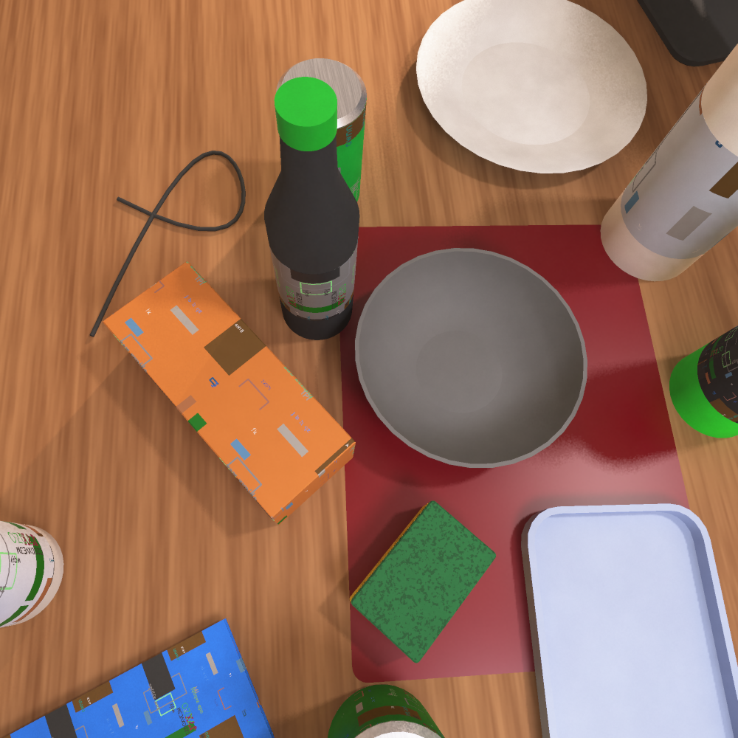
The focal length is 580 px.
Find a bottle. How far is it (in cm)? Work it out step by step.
Position in the image: (311, 214)
Endpoints: (265, 208), (358, 208)
Apparent size = 358 - 265 = 93 px
Physical size ≈ 5.6 cm
Distance = focal length · physical size / apparent size = 580 · 5.6 / 93 = 34.9 cm
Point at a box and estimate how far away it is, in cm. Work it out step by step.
Position in the image: (232, 390)
Endpoints: (190, 423), (272, 353)
Apparent size = √((272 - 190)² + (423 - 353)²) = 108 px
Physical size ≈ 7.4 cm
Distance = focal length · physical size / apparent size = 580 · 7.4 / 108 = 39.7 cm
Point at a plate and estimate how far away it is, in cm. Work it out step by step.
Position in the image: (532, 83)
Endpoints: (419, 86), (646, 86)
Apparent size = 646 - 419 = 227 px
Physical size ≈ 22.5 cm
Distance = focal length · physical size / apparent size = 580 · 22.5 / 227 = 57.5 cm
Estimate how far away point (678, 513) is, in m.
0.441
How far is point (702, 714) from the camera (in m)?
0.406
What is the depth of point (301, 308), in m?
0.427
